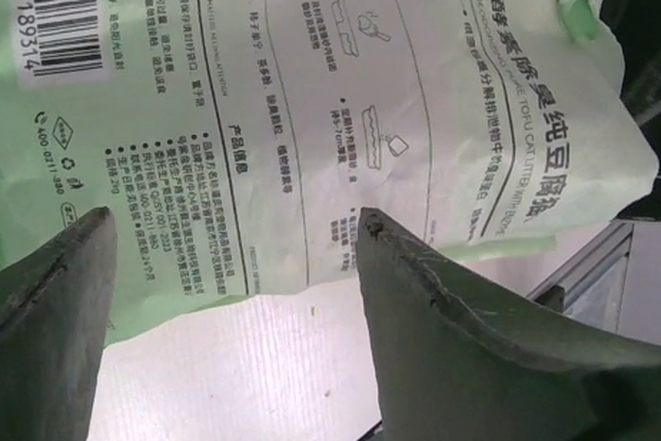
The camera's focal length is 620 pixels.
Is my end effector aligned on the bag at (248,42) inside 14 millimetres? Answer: no
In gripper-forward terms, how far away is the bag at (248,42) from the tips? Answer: 100 millimetres
